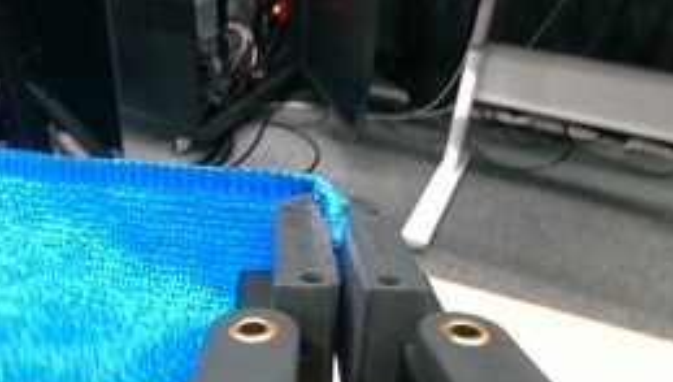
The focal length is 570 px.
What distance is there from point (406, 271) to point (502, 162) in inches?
67.64

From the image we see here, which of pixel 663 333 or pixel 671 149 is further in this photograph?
pixel 671 149

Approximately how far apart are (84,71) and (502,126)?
4.242ft

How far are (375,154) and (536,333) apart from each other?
141.5 centimetres

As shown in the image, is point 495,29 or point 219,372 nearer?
point 219,372

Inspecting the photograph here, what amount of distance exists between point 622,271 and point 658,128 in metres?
0.34

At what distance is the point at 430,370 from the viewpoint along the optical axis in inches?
2.59

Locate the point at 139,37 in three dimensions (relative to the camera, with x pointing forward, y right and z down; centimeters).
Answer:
(144.1, -51.3, -39.7)

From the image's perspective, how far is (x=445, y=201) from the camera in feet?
4.91

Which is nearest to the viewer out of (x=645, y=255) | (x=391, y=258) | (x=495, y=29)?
(x=391, y=258)

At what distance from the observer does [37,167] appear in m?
0.17

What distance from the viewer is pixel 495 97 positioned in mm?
1506

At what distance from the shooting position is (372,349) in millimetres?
79

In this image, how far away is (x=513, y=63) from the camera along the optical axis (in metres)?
1.45

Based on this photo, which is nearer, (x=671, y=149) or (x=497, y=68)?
(x=497, y=68)

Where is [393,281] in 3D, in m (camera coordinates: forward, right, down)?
(0.080, 0.008, 0.013)

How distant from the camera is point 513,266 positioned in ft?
4.44

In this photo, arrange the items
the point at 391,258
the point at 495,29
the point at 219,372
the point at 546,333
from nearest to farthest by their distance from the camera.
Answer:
1. the point at 219,372
2. the point at 391,258
3. the point at 546,333
4. the point at 495,29

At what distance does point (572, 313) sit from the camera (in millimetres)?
1248

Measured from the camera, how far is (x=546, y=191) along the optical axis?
1625mm

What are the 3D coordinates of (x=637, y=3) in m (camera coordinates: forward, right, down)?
(1.628, 0.803, -0.500)

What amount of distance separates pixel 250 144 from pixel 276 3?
0.50 meters

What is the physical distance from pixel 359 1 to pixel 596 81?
593 mm
